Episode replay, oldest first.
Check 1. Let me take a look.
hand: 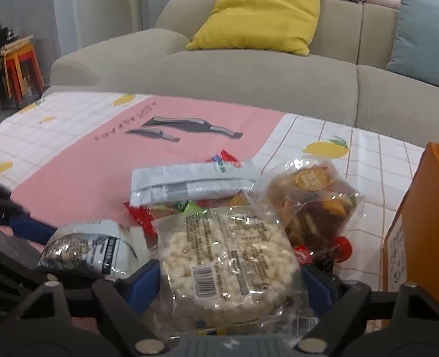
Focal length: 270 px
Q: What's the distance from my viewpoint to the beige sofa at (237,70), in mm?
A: 674 millimeters
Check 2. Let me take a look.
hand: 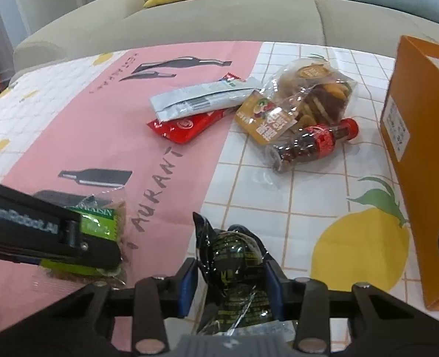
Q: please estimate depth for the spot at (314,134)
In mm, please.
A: 230 millimeters
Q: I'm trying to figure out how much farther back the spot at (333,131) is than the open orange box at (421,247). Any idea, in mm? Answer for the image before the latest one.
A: 283 millimeters
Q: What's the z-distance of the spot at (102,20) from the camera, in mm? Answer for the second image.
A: 848 millimeters
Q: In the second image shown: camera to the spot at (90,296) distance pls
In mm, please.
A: 78 millimeters
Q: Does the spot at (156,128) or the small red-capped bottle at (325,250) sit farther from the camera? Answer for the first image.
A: the spot at (156,128)
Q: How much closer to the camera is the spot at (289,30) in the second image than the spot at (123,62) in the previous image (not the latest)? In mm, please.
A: 335 millimeters
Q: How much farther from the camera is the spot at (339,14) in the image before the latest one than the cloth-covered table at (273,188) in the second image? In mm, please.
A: 665 millimeters
